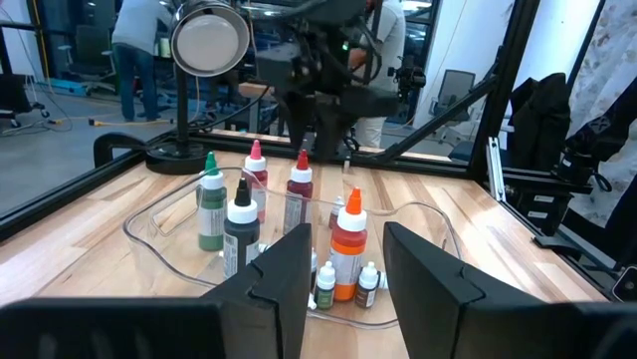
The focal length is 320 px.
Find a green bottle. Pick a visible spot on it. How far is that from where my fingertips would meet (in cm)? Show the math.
Where the fingertips would meet: pixel (351, 239), depth ≈ 11.0 cm
Green bottle: pixel (211, 190), depth ≈ 36.6 cm
Forward = object depth - fingertip depth = 36.6 - 11.0 = 25.6 cm
Right of the fingertips ≈ -13.5 cm
Down from the fingertips ≈ -1.0 cm
Total distance = √(forward² + right² + down²) = √(25.6² + (-13.5)² + (-1.0)²) = 29.0 cm
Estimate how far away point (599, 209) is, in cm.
259.0
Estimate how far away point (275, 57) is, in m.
0.313
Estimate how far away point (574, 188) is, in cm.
79.1
